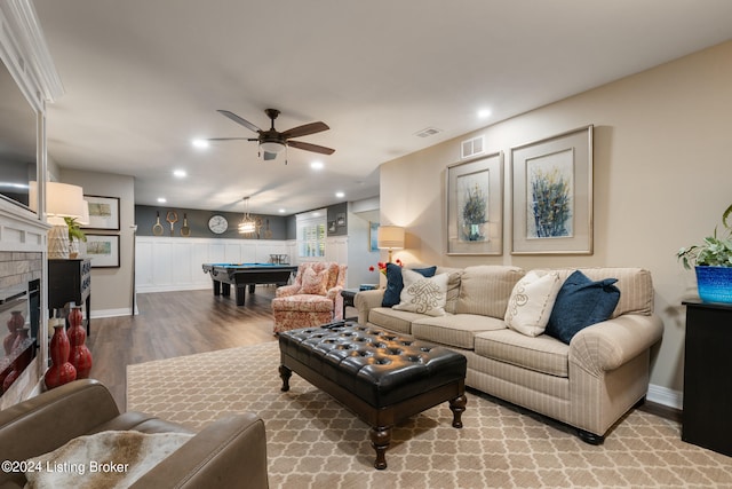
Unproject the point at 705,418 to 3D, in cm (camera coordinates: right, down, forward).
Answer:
(188, 96, 187)

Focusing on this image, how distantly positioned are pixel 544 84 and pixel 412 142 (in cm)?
170

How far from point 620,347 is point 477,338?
0.86 meters

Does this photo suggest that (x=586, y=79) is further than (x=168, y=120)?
No

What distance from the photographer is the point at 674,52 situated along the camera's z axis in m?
2.31

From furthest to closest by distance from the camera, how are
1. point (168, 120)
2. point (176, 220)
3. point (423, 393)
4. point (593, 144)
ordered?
1. point (176, 220)
2. point (168, 120)
3. point (593, 144)
4. point (423, 393)

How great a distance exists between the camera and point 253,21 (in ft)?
6.61

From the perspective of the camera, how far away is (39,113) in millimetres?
2502

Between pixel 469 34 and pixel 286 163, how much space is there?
3.40 m

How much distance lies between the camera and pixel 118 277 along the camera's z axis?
567 centimetres

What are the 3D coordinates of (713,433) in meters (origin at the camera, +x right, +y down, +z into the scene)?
(1.90, 1.03, 1.85)

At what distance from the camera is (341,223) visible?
924 centimetres

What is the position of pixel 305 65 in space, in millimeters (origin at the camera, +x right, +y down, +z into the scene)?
(-443, -1317, 2492)

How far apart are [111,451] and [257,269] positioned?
556cm

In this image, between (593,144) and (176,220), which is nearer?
(593,144)

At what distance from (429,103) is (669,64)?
1.74m

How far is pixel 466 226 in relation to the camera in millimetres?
3859

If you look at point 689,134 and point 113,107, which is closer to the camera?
point 689,134

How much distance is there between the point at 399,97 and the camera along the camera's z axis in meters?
3.00

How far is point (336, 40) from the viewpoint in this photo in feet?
7.22

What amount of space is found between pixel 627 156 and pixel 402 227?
255cm

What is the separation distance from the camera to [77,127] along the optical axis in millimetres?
3627

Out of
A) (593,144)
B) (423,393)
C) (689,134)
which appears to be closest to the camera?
(423,393)
